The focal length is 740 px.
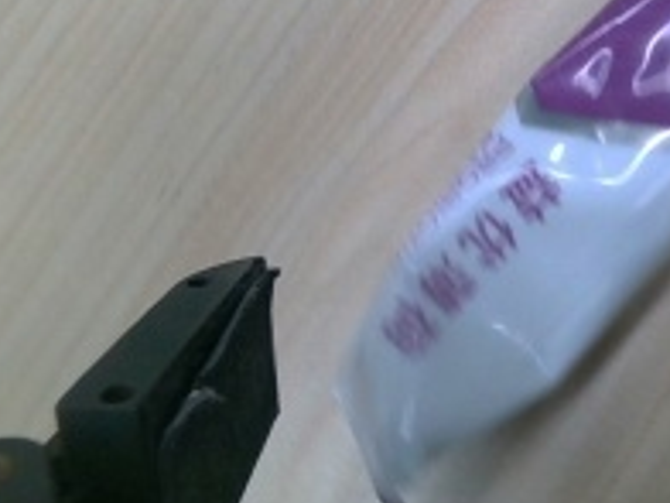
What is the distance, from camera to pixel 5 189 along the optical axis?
0.626ft

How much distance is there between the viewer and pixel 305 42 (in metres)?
0.166

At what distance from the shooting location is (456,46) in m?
0.153

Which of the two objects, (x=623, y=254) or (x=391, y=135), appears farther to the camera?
(x=391, y=135)

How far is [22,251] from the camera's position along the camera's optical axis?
187 millimetres

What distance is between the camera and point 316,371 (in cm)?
15.6

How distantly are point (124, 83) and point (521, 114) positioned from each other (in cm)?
10.1

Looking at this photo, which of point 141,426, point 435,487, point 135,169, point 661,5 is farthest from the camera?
point 135,169

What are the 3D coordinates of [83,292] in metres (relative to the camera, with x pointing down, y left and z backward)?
(0.009, 0.056, -0.179)

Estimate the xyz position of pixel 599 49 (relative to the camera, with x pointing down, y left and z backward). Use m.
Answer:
(-0.033, -0.043, -0.116)

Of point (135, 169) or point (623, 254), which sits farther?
point (135, 169)

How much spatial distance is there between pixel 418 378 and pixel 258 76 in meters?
0.084

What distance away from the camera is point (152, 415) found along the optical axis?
0.232 ft

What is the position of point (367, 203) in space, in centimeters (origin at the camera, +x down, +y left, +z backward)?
(-1.0, -0.7, -15.6)

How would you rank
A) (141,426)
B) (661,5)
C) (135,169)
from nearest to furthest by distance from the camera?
(141,426) → (661,5) → (135,169)

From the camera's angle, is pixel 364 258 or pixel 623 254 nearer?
pixel 623 254

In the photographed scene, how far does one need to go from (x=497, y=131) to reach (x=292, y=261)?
5.7 centimetres

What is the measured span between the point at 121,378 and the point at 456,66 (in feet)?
0.339

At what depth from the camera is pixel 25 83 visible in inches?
7.57

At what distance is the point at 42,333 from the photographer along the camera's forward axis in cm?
18.2

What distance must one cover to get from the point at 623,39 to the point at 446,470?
0.086 m

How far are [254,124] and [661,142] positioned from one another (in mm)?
89

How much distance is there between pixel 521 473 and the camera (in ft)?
0.452
